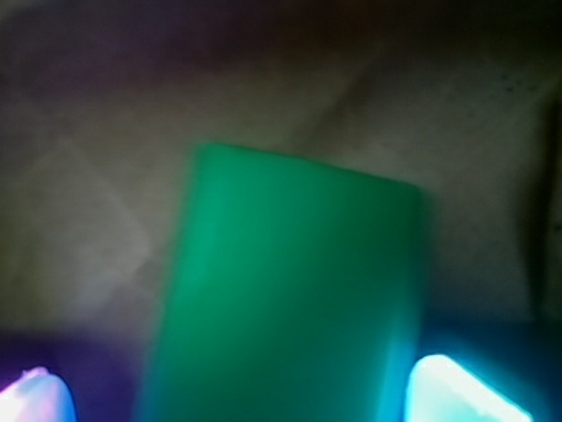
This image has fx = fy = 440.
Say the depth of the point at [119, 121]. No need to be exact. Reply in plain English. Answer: Close to 7 cm.
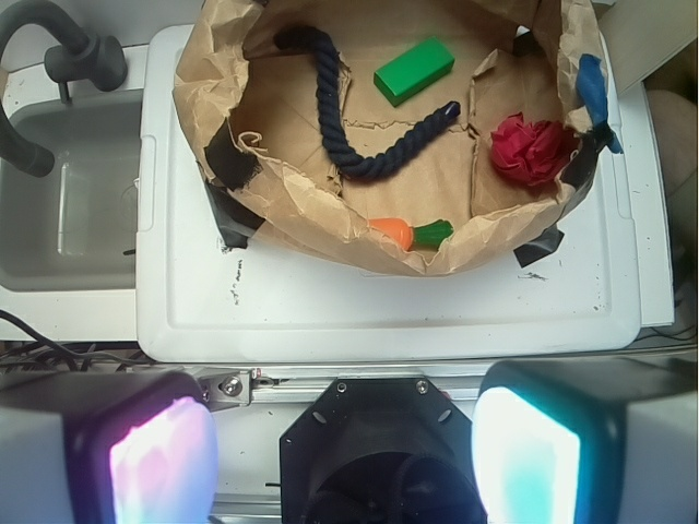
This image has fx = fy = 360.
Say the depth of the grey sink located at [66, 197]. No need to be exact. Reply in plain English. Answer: Close to 33 cm.
